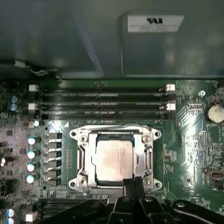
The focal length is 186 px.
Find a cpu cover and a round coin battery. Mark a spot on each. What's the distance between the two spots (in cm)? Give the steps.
Cpu cover: pixel (82, 156), depth ≈ 20.3 cm
Round coin battery: pixel (216, 112), depth ≈ 20.4 cm
Gap across the image ≈ 15.6 cm
Depth gap = 20.4 - 20.3 = 0.1 cm
Straight-line distance = √(gap across the image² + depth gap²) = √(15.6² + 0.1²) = 15.6 cm
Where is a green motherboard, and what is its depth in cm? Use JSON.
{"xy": [193, 154], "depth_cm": 20.7}
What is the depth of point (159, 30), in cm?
11.0
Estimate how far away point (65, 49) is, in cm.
14.3
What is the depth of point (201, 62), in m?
0.16
